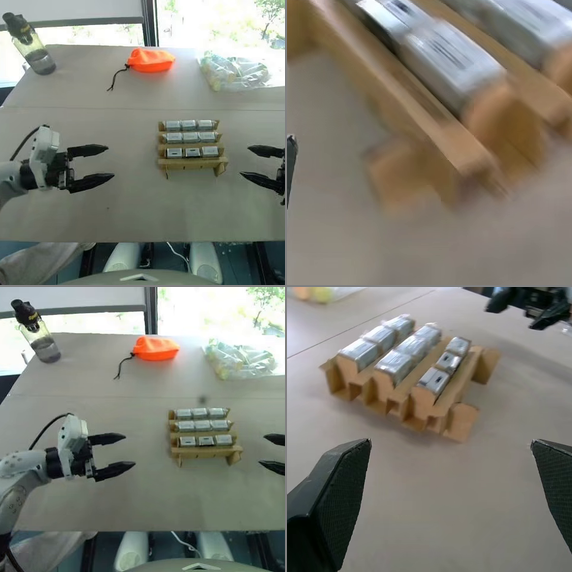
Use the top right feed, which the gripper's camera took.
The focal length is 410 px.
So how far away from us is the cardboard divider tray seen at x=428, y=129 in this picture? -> 159 mm
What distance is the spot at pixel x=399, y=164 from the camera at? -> 162 mm
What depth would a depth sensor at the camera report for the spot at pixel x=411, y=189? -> 171 mm
